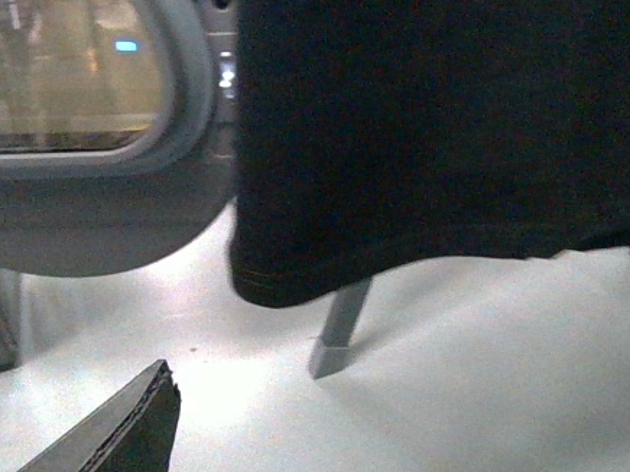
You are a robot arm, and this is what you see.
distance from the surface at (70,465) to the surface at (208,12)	34.0 centimetres
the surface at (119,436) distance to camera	8.0 centimetres
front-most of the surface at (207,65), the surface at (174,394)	the surface at (174,394)
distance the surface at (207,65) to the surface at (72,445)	33.4 centimetres
